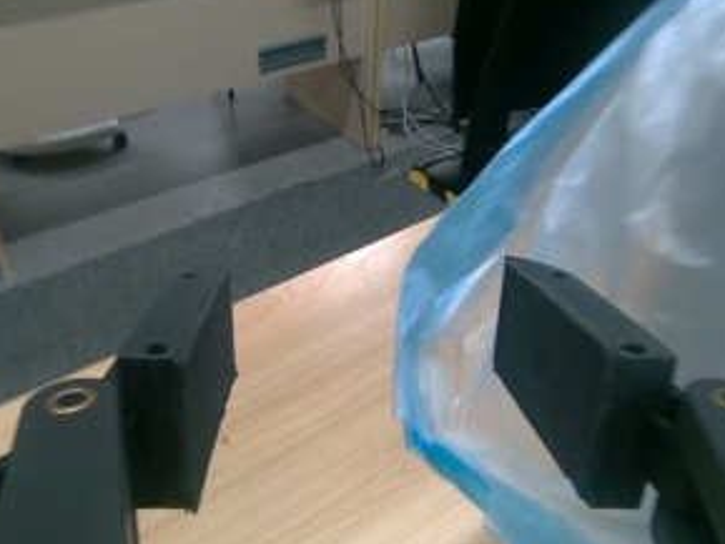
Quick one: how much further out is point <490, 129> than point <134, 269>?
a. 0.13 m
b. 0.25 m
b.
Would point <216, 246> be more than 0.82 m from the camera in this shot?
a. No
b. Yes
b.
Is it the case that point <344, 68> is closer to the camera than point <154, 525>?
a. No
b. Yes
a.
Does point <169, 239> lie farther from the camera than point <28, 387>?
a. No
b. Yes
b.
